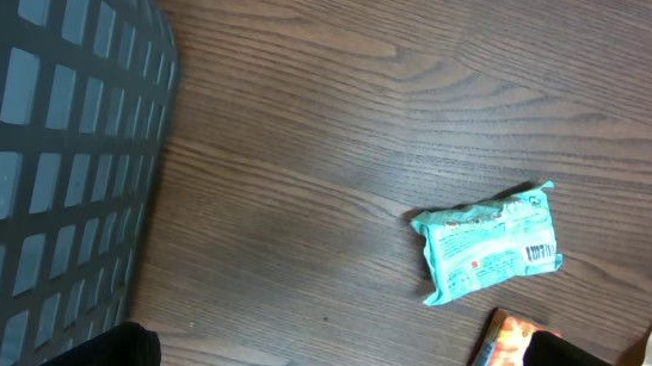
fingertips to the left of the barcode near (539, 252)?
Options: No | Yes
Yes
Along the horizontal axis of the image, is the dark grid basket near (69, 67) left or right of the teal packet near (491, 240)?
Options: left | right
left
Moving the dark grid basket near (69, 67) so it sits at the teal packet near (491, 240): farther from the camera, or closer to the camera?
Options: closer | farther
farther
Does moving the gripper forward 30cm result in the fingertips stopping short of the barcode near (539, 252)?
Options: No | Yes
No
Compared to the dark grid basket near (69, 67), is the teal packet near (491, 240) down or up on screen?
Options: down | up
down
